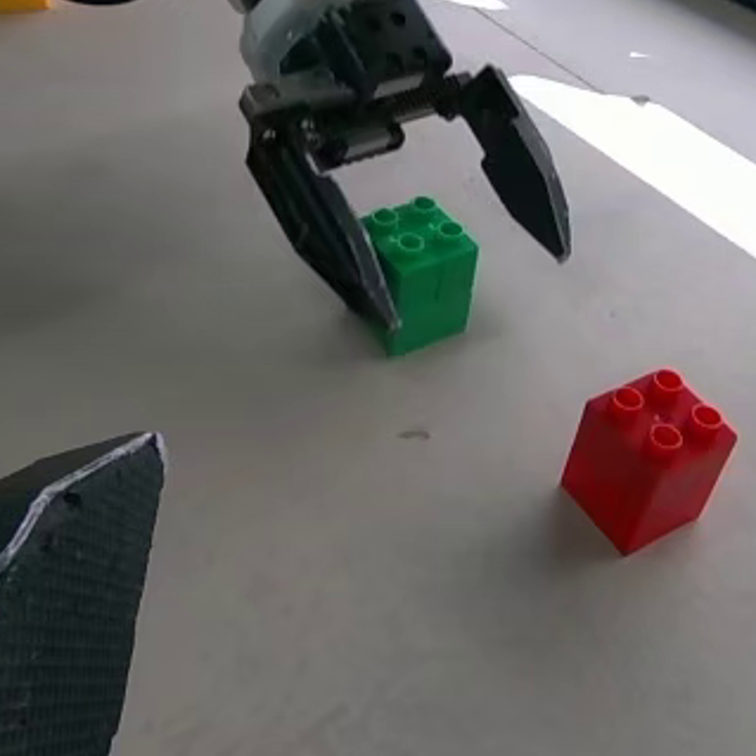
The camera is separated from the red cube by 9.5 inches.
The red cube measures 1.8 inches across.
